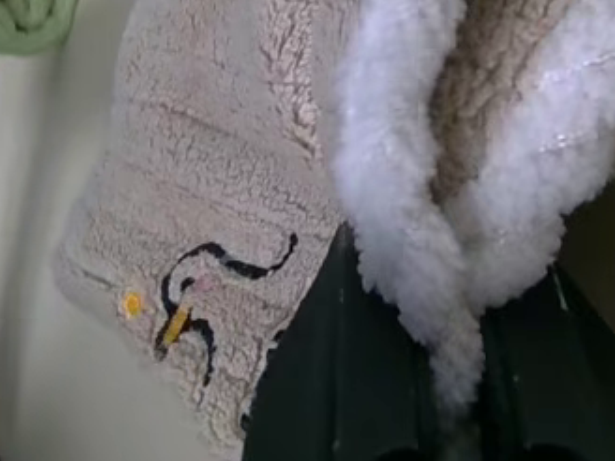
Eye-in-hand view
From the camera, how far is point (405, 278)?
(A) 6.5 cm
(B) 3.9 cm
(A) 6.5 cm
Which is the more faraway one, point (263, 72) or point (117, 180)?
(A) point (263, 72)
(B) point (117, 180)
(B) point (117, 180)
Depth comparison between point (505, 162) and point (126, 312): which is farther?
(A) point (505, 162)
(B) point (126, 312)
(B) point (126, 312)
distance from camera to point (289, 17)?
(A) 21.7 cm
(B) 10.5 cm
(B) 10.5 cm
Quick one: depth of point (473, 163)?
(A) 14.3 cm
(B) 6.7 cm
(B) 6.7 cm
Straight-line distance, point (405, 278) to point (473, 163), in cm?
1.2 cm
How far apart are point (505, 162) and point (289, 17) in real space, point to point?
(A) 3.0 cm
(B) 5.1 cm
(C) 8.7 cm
(B) 5.1 cm
